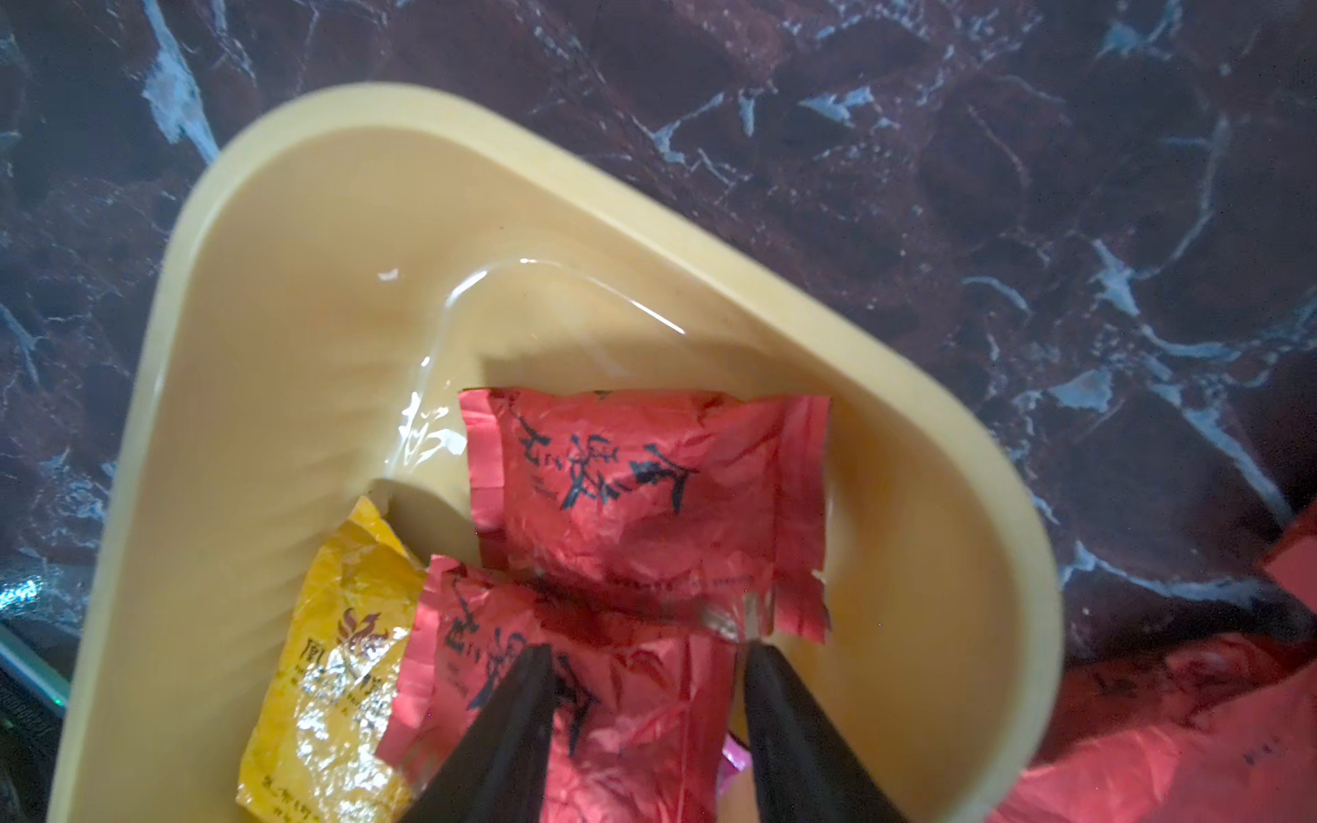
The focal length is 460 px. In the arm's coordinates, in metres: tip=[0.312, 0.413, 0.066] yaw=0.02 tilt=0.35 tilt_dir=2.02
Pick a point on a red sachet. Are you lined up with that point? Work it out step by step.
Red sachet: pixel (647, 498)
Spot straight below the gripper: (649, 668)
Error right in the picture ≈ -0.002 m
Error up in the picture ≈ 0.029 m
Picture right, in the arm's axes = (cos(yaw), sin(yaw)) = (cos(0.02), sin(0.02)) = (1.000, 0.020)
Picture up, in the arm's axes = (-sin(yaw), cos(yaw)) = (-0.020, 1.000)
Move = error right × picture right + error up × picture up = -0.002 × (1.000, 0.020) + 0.029 × (-0.020, 1.000) = (-0.003, 0.029) m
New position = tip + move = (0.312, 0.413) + (-0.003, 0.029) = (0.309, 0.442) m
Distance to move = √((-0.003)² + 0.029²) = 0.029 m
Lined up (within 0.02 m)? 0.029 ≥ 0.02, so no
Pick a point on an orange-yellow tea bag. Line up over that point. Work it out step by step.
Orange-yellow tea bag: pixel (313, 776)
Spot straight below the gripper: (649, 668)
Error right in the picture ≈ -0.105 m
Error up in the picture ≈ -0.060 m
Picture right, in the arm's axes = (cos(yaw), sin(yaw)) = (cos(0.02), sin(0.02)) = (1.000, 0.020)
Picture up, in the arm's axes = (-sin(yaw), cos(yaw)) = (-0.020, 1.000)
Move = error right × picture right + error up × picture up = -0.105 × (1.000, 0.020) + (-0.060) × (-0.020, 1.000) = (-0.104, -0.062) m
New position = tip + move = (0.312, 0.413) + (-0.104, -0.062) = (0.208, 0.351) m
Distance to move = √((-0.104)² + (-0.062)²) = 0.121 m
Lined up before moving (within 0.02 m)? 0.121 ≥ 0.02, so no
